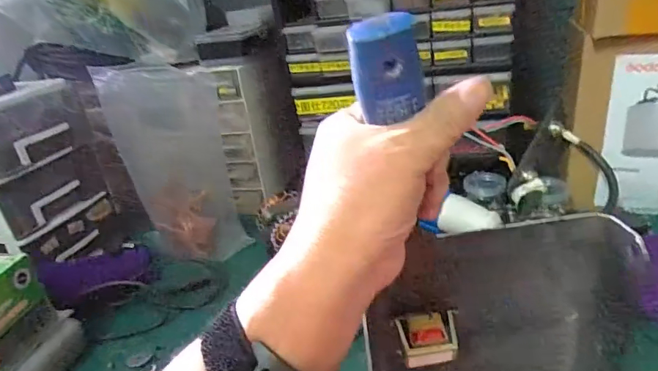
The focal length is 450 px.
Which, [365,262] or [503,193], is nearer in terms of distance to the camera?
[365,262]

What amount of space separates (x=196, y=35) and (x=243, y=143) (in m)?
0.198

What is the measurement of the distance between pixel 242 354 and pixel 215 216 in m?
0.589

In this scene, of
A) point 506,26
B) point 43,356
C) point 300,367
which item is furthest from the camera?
point 506,26

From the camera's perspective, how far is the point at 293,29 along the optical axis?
0.697 meters

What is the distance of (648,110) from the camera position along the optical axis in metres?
0.631

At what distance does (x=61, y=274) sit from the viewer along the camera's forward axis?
70.0cm

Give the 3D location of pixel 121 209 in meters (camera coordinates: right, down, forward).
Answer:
(-0.363, 0.042, 0.792)

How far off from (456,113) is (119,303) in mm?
559

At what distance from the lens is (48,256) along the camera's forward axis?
0.686 m

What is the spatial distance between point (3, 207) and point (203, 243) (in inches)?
11.02

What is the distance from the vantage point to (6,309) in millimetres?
483

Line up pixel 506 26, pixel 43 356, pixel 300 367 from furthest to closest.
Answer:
pixel 506 26 > pixel 43 356 > pixel 300 367

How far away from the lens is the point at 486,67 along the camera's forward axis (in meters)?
0.682

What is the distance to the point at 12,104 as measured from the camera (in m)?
0.624

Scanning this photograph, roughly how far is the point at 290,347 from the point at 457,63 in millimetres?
603

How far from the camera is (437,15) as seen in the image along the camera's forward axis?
661mm

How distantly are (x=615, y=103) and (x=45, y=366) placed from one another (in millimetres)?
815

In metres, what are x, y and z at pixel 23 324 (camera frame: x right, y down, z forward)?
(-0.339, 0.154, 0.502)

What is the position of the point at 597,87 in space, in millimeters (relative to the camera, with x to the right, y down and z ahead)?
(384, -140, 648)

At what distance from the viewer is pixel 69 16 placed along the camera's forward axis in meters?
0.738

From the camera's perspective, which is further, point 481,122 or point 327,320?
point 481,122

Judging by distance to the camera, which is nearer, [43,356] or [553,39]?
[43,356]
